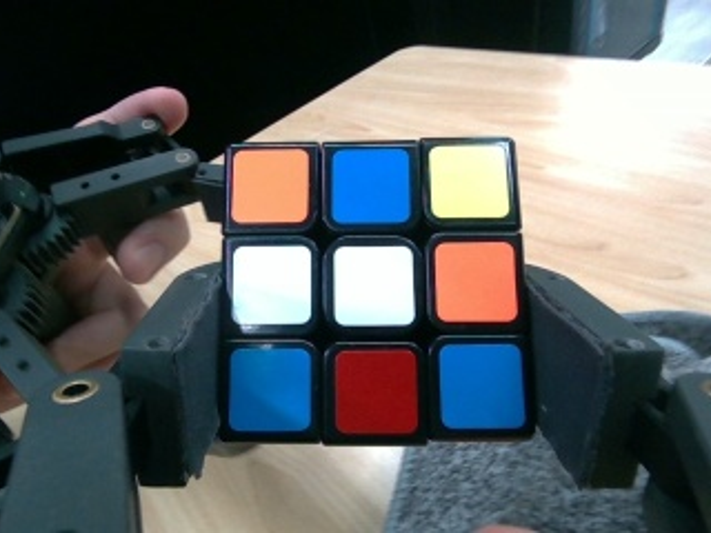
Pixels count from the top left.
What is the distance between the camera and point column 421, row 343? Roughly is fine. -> 9 centimetres.
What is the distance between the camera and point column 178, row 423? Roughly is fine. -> 7 centimetres.
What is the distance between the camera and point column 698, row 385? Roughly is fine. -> 6 centimetres.
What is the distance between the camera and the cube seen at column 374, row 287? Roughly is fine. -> 9 centimetres.
